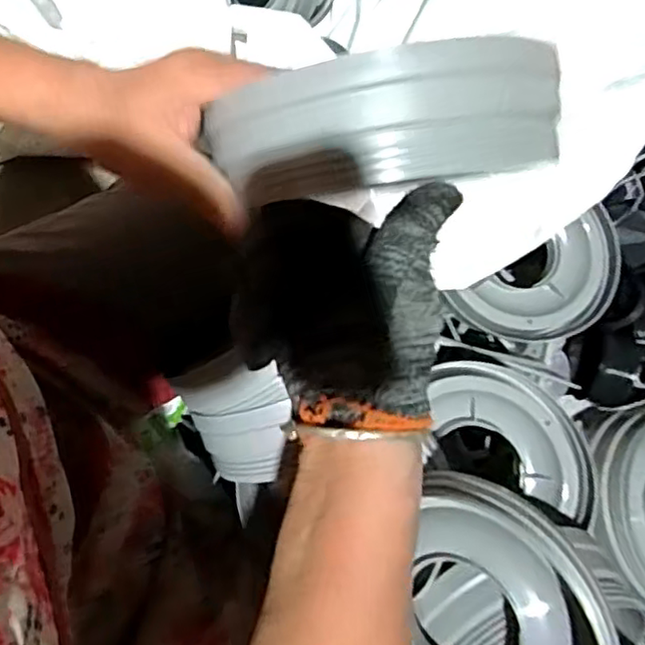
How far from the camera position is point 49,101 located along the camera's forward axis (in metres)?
0.274

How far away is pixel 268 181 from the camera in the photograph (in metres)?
0.250

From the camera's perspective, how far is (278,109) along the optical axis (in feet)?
0.780

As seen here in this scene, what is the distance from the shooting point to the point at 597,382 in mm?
636

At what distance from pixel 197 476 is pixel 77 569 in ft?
0.631

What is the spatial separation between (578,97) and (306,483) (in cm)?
34.9

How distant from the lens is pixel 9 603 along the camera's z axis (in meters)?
0.236

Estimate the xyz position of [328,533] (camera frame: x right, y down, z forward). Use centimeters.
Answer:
(-0.4, 8.7, 30.3)

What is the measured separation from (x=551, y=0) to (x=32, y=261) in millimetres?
434

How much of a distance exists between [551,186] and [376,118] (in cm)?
31.6

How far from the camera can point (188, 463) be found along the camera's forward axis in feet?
1.914

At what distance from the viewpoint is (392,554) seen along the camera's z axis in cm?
29.5

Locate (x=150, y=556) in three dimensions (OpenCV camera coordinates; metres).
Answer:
(-0.133, 0.167, 0.483)

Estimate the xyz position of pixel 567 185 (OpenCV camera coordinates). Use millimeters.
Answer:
(174, -110, 512)

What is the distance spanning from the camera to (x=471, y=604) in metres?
0.497

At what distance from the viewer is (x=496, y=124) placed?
0.241 m
